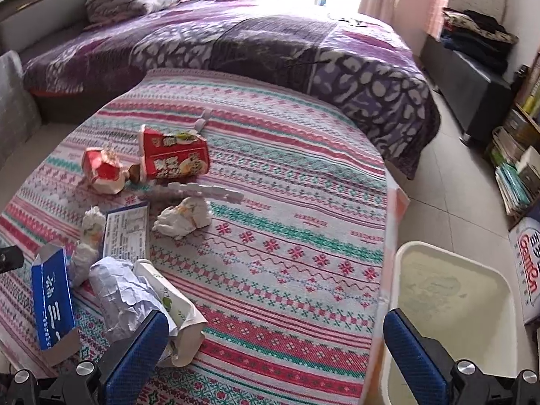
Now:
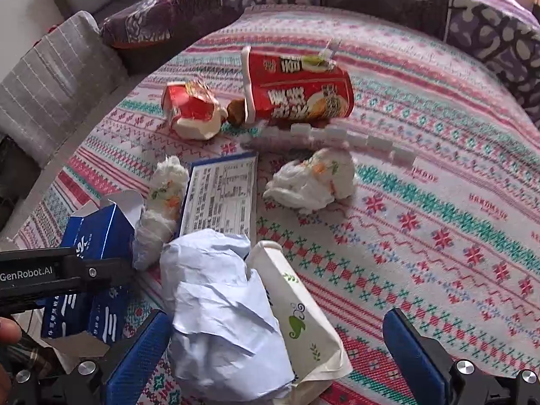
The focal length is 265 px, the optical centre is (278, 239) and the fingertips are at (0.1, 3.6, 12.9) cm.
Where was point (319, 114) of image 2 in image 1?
[188, 173]
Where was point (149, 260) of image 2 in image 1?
[82, 277]
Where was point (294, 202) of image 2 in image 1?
[170, 231]
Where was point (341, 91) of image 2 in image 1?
[201, 156]
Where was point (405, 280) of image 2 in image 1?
[245, 273]
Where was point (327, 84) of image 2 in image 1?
[192, 152]
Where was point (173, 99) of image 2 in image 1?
[91, 162]
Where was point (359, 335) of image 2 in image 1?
[218, 308]
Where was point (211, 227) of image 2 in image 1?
[122, 252]
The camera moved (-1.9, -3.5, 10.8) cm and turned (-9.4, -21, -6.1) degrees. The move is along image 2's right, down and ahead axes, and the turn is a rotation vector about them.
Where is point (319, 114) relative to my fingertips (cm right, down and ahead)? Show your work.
Same point in image 1: (188, 173)
Lens distortion: too large to triangulate
Depth by eye ~ 19.1 cm
Right of the camera ~ 3.3 cm
Down from the camera ~ -9.9 cm
Offset = (right, down, depth) - fingertips = (3.3, -9.9, 19.1) - (0.1, 3.6, 12.9) = (3.2, -13.5, 6.2) cm
If I closed now, would that point be between the fingertips? no
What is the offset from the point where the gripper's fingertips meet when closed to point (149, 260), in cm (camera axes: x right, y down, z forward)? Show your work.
Same point in image 1: (82, 277)
Lens distortion: too large to triangulate
Depth by eye ~ 18.6 cm
Right of the camera ~ -9.9 cm
Down from the camera ~ 1.6 cm
Offset = (right, down, depth) - fingertips = (-9.9, 1.6, 18.6) - (0.1, 3.6, 12.9) = (-10.0, -2.0, 5.7) cm
If I closed now, would that point be between the fingertips? no
